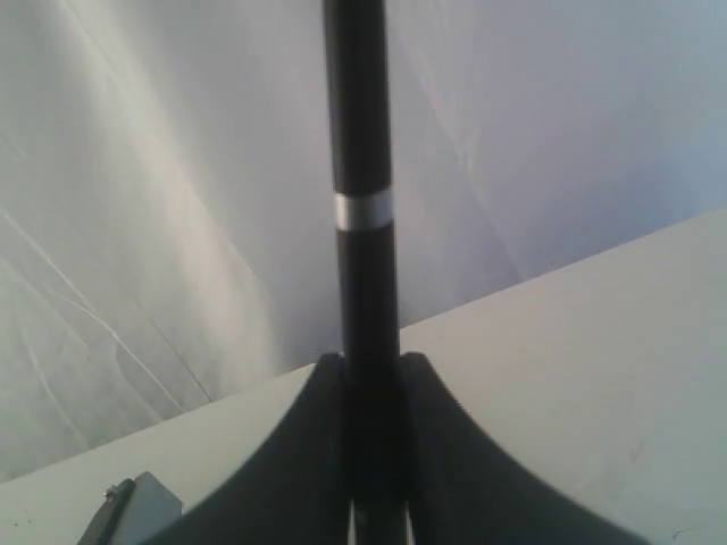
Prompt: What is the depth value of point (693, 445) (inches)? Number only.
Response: 11.8

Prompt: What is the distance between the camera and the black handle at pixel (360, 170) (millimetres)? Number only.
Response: 88

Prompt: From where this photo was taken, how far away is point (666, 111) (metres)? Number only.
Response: 0.498

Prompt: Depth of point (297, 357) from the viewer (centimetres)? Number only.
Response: 65.2

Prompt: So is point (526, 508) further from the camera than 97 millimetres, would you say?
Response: No.

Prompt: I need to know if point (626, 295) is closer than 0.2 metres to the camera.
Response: No.

